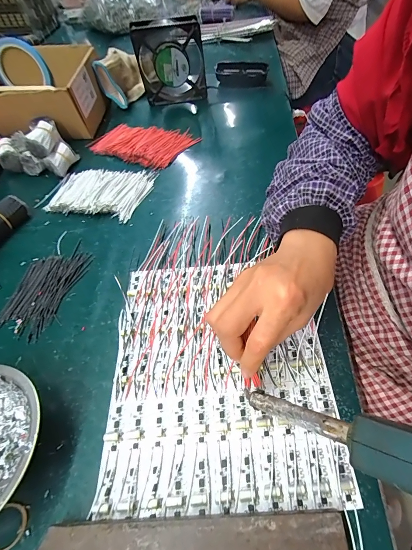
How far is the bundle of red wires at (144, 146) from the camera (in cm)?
48.1
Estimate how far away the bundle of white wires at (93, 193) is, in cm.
41.4
